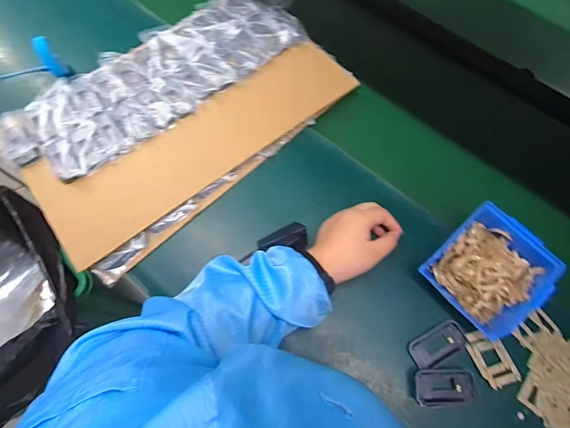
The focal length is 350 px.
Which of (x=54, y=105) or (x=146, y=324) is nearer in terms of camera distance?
(x=146, y=324)

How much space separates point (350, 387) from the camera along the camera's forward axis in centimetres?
34.5

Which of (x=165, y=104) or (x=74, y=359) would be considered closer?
(x=74, y=359)

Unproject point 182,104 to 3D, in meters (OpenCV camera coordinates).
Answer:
(-0.166, -0.177, 0.560)

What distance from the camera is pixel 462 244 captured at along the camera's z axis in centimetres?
47.3

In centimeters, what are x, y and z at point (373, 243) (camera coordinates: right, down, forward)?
(11.3, 3.8, 45.0)

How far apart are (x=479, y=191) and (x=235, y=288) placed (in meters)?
0.419

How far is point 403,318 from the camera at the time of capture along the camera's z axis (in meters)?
0.474

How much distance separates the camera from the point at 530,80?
24.48 inches

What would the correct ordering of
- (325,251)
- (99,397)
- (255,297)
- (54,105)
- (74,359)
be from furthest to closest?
(54,105)
(325,251)
(255,297)
(74,359)
(99,397)

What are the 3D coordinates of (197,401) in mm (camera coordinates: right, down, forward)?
(-54, 115, 216)

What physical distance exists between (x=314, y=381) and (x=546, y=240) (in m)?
0.442

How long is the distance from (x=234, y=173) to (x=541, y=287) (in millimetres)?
436

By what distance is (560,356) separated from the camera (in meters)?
0.453

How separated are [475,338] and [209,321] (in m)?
0.347

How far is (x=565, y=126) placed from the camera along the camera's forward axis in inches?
24.33

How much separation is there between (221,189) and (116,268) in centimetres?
18.5

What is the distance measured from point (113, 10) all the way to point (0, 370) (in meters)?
0.666

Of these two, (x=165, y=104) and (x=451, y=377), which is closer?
(x=451, y=377)

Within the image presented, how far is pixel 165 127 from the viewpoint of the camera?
0.552m

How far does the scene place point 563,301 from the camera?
18.93 inches

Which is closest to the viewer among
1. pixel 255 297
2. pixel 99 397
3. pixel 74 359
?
pixel 99 397

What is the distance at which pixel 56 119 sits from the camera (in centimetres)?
55.0
